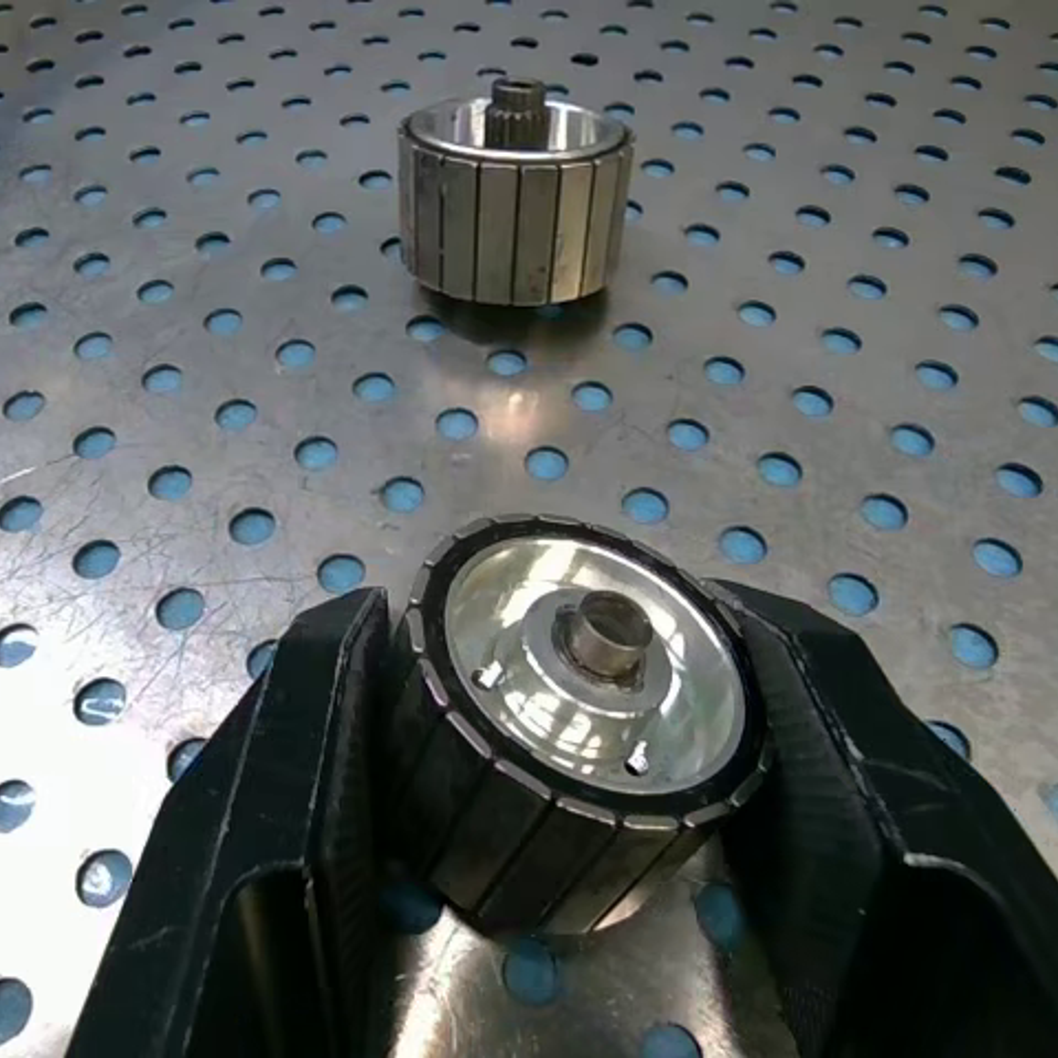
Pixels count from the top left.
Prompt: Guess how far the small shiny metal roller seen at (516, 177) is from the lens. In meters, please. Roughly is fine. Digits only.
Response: 0.12

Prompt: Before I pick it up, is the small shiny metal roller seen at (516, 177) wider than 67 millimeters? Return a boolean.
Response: false

